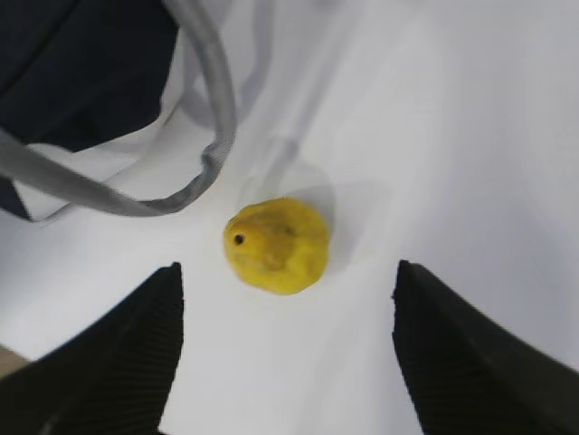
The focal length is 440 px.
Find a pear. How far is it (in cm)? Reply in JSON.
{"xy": [276, 246], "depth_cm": 26.8}
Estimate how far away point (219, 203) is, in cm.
35.0
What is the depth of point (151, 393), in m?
0.097
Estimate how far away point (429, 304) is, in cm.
9.5
